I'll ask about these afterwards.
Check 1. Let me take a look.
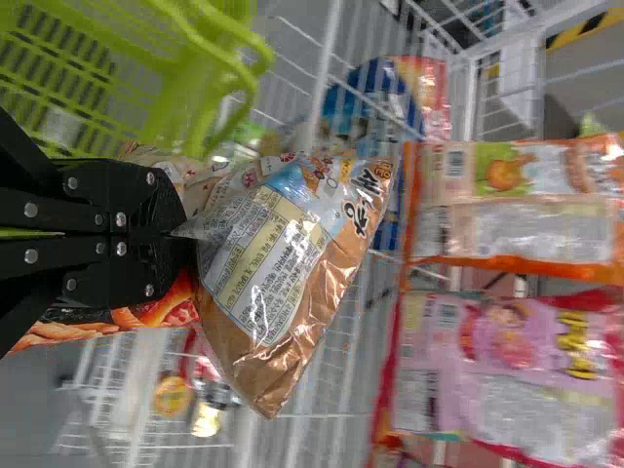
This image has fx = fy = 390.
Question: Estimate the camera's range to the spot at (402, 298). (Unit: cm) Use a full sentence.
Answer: The estimated depth of the spot at (402, 298) from the camera is 39 cm.

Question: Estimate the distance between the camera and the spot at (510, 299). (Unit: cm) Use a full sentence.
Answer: The spot at (510, 299) lies at roughly 36 cm from the camera.

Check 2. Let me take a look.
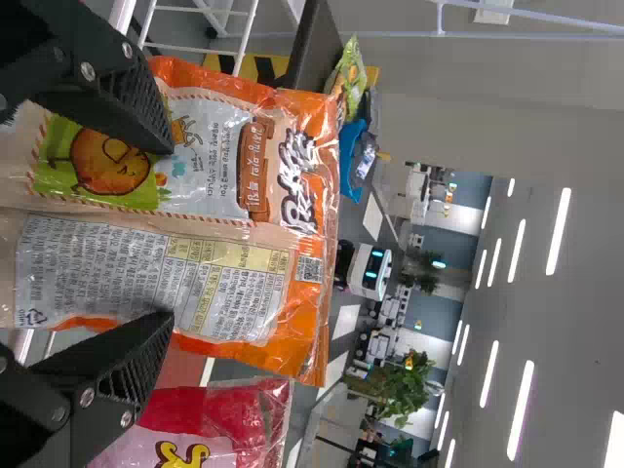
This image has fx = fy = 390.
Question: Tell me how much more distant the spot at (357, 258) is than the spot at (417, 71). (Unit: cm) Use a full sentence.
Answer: The spot at (357, 258) is more remote from the camera than the spot at (417, 71) by 320 cm.

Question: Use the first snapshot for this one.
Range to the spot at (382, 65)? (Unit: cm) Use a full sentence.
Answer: By my estimate, the spot at (382, 65) is 51 cm from the camera.

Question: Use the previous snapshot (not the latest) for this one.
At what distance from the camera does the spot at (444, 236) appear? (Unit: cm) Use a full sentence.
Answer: The spot at (444, 236) is at a depth of 38 cm.

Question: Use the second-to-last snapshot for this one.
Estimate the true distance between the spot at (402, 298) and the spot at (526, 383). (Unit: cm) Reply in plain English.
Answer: Straight-line distance, the spot at (402, 298) to the spot at (526, 383): 13 cm.

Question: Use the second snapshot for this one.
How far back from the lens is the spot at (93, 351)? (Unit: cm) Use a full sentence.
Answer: The range from the camera to the spot at (93, 351) is 13 cm.

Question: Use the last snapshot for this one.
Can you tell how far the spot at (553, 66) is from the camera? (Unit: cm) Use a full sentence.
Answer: The spot at (553, 66) is at a depth of 130 cm.

